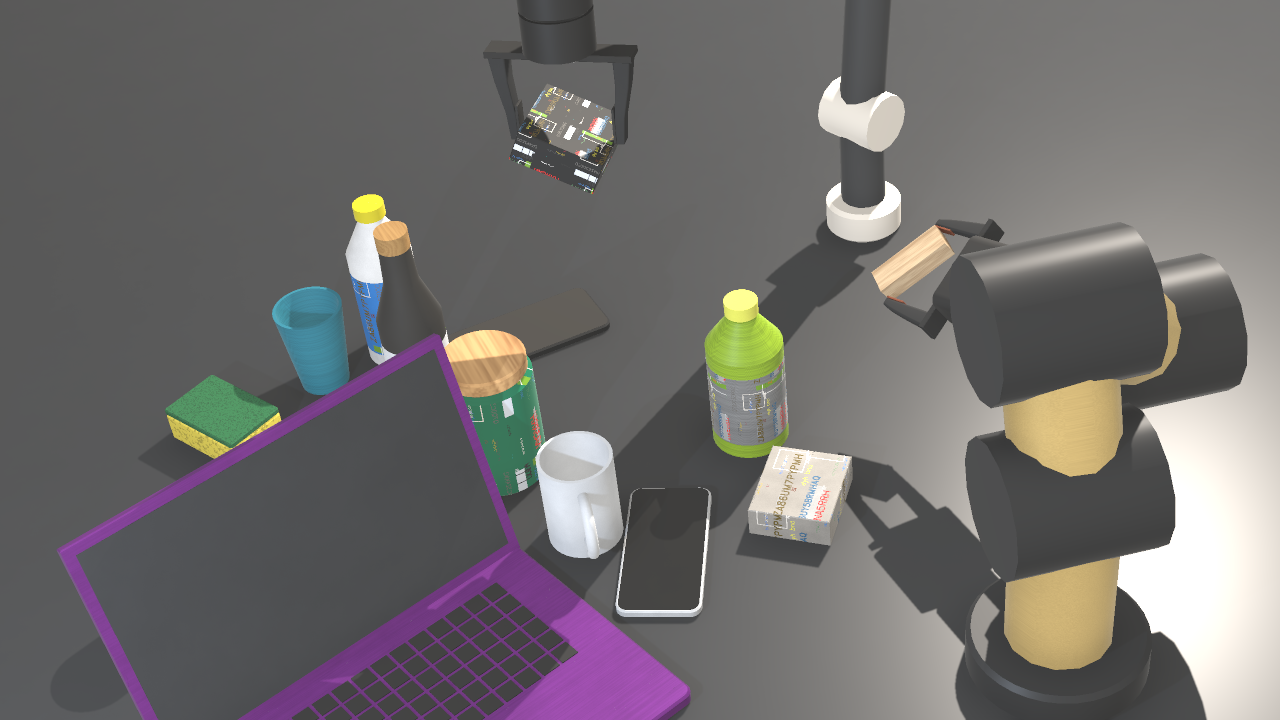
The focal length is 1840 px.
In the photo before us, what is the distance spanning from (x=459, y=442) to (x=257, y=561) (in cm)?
19.7

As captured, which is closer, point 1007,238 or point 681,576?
point 681,576

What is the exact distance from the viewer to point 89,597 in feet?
4.490

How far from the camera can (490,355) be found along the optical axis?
1606 mm

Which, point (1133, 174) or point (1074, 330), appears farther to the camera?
point (1133, 174)

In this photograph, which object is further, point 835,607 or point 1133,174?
point 1133,174

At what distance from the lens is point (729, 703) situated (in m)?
1.451

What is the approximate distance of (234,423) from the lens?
1721 millimetres

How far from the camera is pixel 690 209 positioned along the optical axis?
1.983m

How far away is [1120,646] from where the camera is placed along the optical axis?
1412 millimetres

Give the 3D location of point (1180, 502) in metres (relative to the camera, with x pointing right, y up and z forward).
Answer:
(0.462, -0.122, 1.573)

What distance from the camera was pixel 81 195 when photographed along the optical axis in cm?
212.4

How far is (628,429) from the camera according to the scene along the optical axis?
5.628 feet

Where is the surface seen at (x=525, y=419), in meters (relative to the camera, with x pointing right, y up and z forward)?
(-0.101, -0.052, 1.617)

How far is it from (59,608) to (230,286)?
0.463 m

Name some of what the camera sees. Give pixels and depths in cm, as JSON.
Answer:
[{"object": "sponge", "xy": [219, 416], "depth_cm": 173.1}]

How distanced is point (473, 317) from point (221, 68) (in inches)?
26.07

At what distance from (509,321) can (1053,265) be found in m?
0.732
